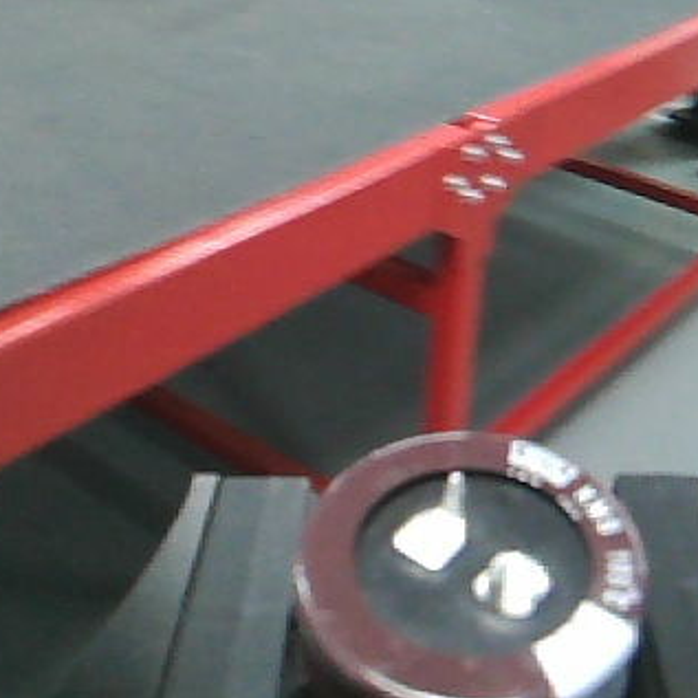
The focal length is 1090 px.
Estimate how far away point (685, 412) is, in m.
2.420
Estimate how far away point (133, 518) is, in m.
1.893
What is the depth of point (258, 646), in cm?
9.4
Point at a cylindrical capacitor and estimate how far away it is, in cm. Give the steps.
Position in the image: (472, 575)
Endpoints: (300, 628), (637, 628)
Apparent size = 637 - 300 = 337 px
Actual size ≈ 2.8 cm
Depth = focal length × actual size / apparent size = 1090 × 2.8 / 337 = 9.1 cm
